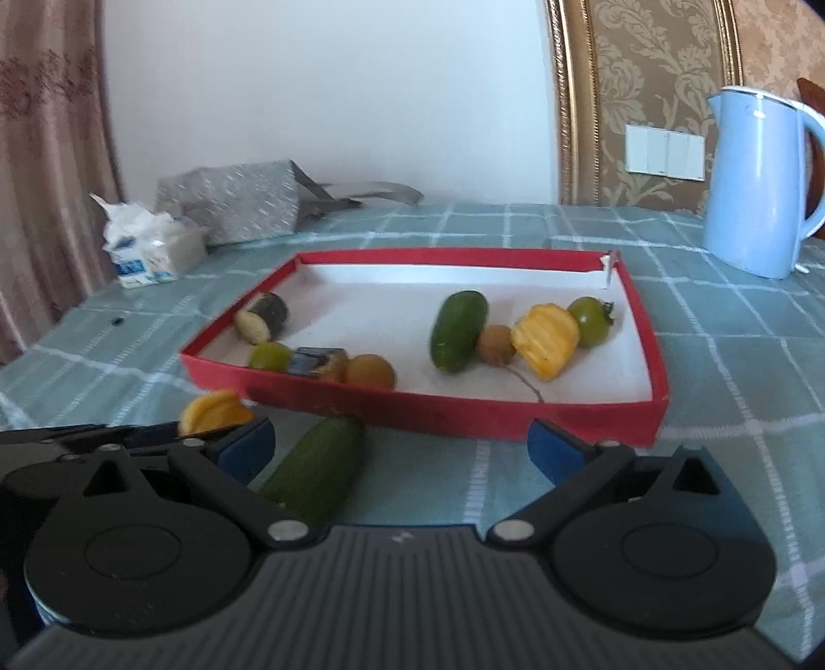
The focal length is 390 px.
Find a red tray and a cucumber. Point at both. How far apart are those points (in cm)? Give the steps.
Red tray: pixel (370, 301), depth ≈ 34.5 cm
Cucumber: pixel (462, 315), depth ≈ 25.6 cm
Offset across the image ≈ 7.0 cm
Depth offset = 34.5 - 25.6 = 8.9 cm
Total distance = √(offset across the image² + depth offset²) = √(7.0² + 8.9²) = 11.3 cm
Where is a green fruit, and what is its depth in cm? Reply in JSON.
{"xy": [594, 319], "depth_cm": 23.1}
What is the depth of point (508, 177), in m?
0.73
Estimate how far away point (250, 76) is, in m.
0.72
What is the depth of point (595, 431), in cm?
17.0
